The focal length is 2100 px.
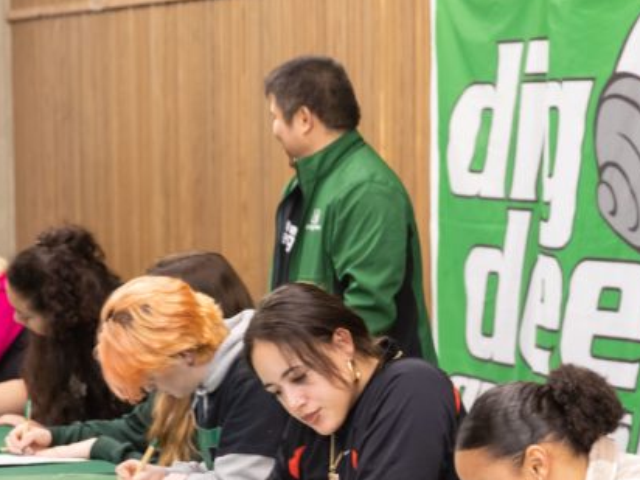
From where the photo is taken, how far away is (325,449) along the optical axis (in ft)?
12.8

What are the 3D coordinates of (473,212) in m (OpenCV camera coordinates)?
(0.47, -0.09, 6.51)

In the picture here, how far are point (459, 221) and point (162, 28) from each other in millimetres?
2801

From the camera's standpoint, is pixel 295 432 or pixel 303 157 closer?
pixel 295 432

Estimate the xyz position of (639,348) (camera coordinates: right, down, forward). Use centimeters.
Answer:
(86, 29, 566)

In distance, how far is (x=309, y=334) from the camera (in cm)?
358

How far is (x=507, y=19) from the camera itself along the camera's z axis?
249 inches

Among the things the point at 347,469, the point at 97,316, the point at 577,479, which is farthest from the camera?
the point at 97,316

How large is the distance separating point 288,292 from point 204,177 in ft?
16.5

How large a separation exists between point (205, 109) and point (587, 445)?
5.82 metres

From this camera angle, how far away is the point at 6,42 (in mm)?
11023

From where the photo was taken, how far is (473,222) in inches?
256

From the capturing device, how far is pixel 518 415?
9.44ft

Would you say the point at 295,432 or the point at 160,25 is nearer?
the point at 295,432

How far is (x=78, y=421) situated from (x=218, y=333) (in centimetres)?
128

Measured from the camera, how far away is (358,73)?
7.34 m

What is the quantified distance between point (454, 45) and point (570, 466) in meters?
3.85

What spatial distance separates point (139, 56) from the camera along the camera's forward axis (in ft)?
30.5

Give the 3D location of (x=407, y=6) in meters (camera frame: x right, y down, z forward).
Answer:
(0.29, -0.77, 7.03)

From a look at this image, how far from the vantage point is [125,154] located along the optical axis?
948 cm

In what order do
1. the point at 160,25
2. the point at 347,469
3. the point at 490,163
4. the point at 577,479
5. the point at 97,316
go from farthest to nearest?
the point at 160,25, the point at 490,163, the point at 97,316, the point at 347,469, the point at 577,479

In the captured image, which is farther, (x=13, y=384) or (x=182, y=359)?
(x=13, y=384)

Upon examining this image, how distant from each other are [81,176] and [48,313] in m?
4.87
